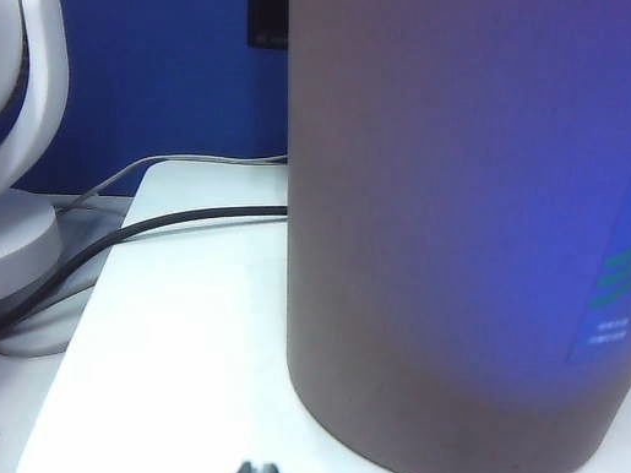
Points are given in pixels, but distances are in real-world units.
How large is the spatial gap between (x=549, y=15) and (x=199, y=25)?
46.7 centimetres

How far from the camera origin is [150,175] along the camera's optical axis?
0.534 m

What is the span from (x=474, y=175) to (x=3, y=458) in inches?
10.72

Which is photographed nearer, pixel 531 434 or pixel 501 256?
pixel 501 256

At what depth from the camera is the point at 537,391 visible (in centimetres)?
20.0

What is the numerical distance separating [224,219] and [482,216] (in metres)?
0.306

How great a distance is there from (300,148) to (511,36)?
3.64 inches

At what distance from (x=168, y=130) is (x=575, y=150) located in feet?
1.637

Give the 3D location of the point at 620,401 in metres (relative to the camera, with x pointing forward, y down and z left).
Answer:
(0.233, 0.069, -0.128)

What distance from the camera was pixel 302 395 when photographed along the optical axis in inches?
10.25

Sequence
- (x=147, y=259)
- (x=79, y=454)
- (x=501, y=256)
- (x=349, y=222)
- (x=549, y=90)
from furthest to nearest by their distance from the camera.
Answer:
(x=147, y=259)
(x=79, y=454)
(x=349, y=222)
(x=501, y=256)
(x=549, y=90)

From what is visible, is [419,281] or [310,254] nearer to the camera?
[419,281]

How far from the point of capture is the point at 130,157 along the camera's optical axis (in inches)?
23.62

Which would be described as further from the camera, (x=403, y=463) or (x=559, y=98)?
(x=403, y=463)

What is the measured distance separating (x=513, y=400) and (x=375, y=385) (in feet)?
0.167

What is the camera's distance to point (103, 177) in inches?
23.90

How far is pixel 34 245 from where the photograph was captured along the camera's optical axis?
0.394 m

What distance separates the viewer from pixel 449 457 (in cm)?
21.7

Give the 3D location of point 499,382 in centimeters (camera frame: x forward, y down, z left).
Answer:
(19.8, 5.2, -6.6)

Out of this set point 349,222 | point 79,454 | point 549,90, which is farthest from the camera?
point 79,454

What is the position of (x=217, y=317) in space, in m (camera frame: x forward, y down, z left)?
(0.324, 0.048, 0.057)

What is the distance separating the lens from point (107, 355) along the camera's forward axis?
0.283 metres

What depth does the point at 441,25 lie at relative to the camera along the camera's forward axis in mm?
154
